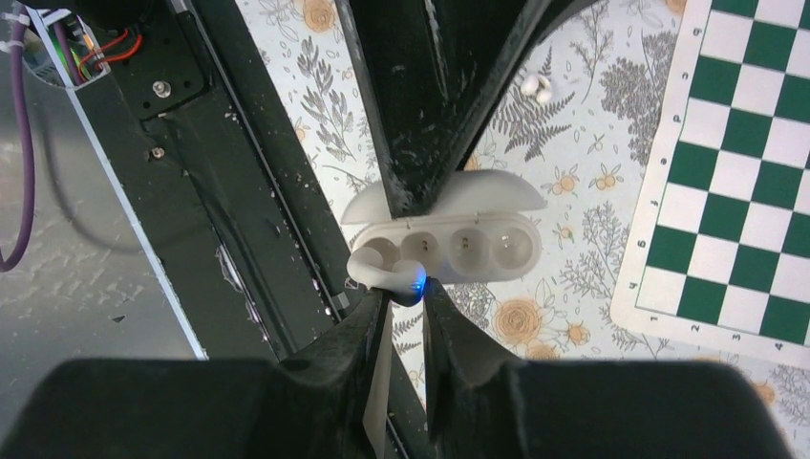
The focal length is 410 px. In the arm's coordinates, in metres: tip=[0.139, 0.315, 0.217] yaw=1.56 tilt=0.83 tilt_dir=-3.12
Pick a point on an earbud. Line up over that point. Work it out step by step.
Earbud: at (403, 281)
Where the gripper would land: (406, 284)
Offset right in the picture ≈ 0.000 m
Offset up in the picture ≈ 0.004 m
Picture right, in the arm's axes = (cos(yaw), sin(yaw)) = (cos(1.56), sin(1.56)) = (0.011, 1.000)
Picture up, in the arm's axes = (-sin(yaw), cos(yaw)) = (-1.000, 0.011)
Move = offset right × picture right + offset up × picture up = 0.000 × (0.011, 1.000) + 0.004 × (-1.000, 0.011) = (-0.004, 0.000) m
Target = tip + move = (0.139, 0.315) + (-0.004, 0.000) = (0.135, 0.315) m
Length of the move = √((-0.004)² + 0.000²) = 0.004 m
Lined up to begin with (within 0.02 m)? 0.004 < 0.02, so yes
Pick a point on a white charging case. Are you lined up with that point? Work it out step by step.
White charging case: at (474, 243)
Where the gripper would land: (406, 284)
Offset right in the picture ≈ 0.023 m
Offset up in the picture ≈ 0.015 m
Picture right, in the arm's axes = (cos(yaw), sin(yaw)) = (cos(1.56), sin(1.56)) = (0.011, 1.000)
Picture up, in the arm's axes = (-sin(yaw), cos(yaw)) = (-1.000, 0.011)
Move = offset right × picture right + offset up × picture up = 0.023 × (0.011, 1.000) + 0.015 × (-1.000, 0.011) = (-0.015, 0.023) m
Target = tip + move = (0.139, 0.315) + (-0.015, 0.023) = (0.124, 0.338) m
Length of the move = √((-0.015)² + 0.023²) = 0.027 m
Lined up (within 0.02 m)? 0.027 ≥ 0.02, so no
